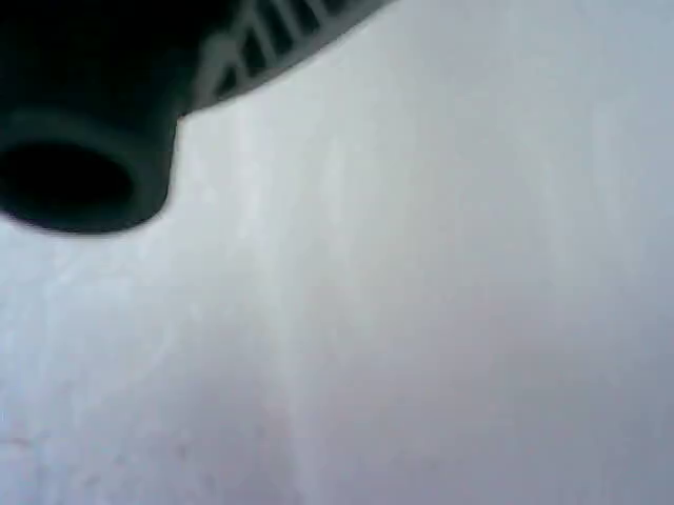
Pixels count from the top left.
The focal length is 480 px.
the depth at the spot at <353, 44>, in m? Answer in JSON.
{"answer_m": 0.207}
